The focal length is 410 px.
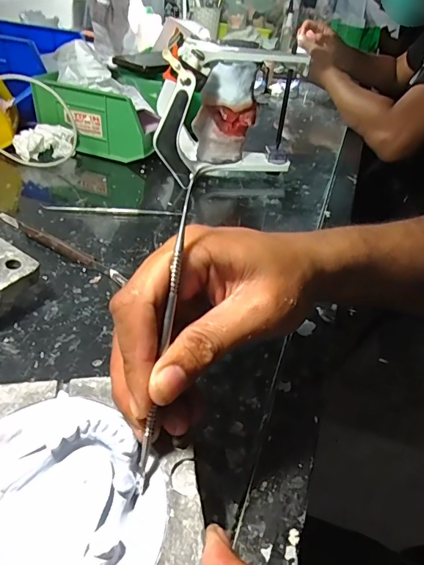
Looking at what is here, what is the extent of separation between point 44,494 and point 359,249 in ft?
0.688

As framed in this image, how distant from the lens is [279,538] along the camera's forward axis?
0.210 m

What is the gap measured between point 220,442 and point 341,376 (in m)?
1.028

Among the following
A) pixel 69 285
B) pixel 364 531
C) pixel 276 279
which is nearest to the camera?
pixel 276 279

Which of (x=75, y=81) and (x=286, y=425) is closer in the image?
(x=286, y=425)

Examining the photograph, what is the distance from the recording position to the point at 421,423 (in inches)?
46.46

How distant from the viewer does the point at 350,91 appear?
806 mm

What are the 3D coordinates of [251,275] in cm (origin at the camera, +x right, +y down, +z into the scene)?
(1.9, -0.3, 20.1)

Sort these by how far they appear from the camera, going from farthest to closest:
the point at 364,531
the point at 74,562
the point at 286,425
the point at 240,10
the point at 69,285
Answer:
1. the point at 240,10
2. the point at 364,531
3. the point at 69,285
4. the point at 286,425
5. the point at 74,562

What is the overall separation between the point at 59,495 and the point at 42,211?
33.7 centimetres

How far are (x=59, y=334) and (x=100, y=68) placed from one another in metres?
0.377

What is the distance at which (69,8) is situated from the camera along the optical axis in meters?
0.933

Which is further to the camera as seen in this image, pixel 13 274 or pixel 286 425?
pixel 13 274

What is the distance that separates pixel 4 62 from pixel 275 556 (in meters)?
0.689

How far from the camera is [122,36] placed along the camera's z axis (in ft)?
2.274

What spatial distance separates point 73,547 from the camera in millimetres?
165

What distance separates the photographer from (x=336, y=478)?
1.129 m

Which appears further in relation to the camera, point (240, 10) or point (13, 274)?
point (240, 10)

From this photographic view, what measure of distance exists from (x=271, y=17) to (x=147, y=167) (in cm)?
147.9

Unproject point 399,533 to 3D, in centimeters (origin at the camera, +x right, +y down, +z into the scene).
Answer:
(48.3, 64.5, 106.5)

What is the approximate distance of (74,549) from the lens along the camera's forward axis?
0.164 m

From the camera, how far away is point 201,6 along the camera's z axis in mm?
1431

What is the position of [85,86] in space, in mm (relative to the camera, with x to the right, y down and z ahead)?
(-165, -255, 538)
